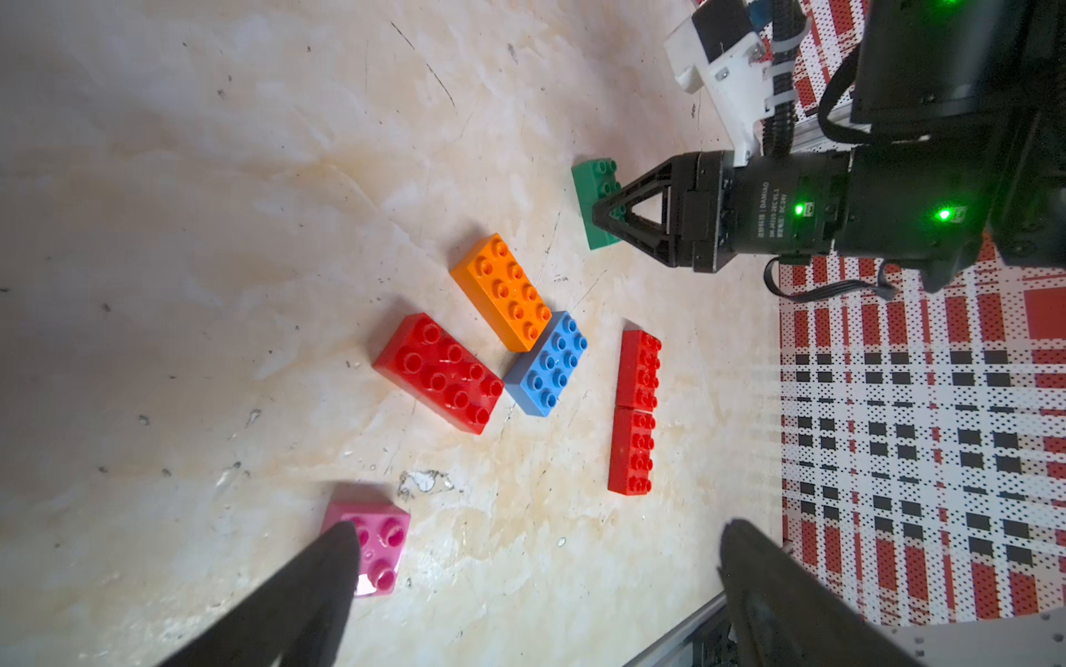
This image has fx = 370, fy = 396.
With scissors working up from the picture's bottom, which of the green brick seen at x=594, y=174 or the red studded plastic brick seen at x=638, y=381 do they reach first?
the red studded plastic brick
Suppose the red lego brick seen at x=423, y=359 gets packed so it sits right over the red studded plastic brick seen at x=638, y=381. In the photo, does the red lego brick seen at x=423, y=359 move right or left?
right
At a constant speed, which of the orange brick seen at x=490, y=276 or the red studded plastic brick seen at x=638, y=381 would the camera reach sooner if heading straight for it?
the orange brick
